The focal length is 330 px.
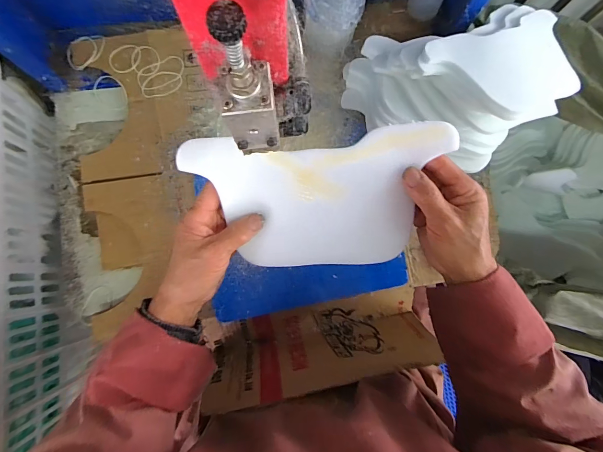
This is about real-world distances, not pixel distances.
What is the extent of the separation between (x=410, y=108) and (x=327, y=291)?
28.9 cm

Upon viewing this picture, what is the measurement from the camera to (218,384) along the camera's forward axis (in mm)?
470

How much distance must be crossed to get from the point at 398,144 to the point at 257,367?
373mm

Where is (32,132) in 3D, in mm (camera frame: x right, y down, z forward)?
(-431, -150, 537)

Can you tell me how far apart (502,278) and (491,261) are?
2.1cm

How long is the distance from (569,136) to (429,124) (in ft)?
2.191

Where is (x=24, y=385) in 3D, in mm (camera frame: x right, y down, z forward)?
(-395, 228, 478)

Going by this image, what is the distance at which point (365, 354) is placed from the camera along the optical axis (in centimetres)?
49.0

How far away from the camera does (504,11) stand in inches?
20.03

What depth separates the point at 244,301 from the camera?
499mm

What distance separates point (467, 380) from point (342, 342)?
0.641 feet

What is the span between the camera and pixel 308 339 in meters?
0.532

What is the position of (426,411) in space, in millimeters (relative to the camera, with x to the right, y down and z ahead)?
(168, 250, 451)

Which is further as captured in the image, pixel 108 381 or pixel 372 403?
pixel 372 403

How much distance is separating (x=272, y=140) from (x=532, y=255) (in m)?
0.871

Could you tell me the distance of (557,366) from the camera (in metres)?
0.322

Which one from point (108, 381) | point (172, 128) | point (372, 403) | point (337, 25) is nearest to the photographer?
point (108, 381)

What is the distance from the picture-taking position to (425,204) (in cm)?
31.9

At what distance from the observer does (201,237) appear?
32.9cm

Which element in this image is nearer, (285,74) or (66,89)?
(285,74)

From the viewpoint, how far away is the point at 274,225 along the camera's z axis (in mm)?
353

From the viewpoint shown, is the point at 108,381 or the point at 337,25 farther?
the point at 337,25

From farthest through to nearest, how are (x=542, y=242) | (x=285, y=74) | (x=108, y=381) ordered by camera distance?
(x=542, y=242) > (x=108, y=381) > (x=285, y=74)
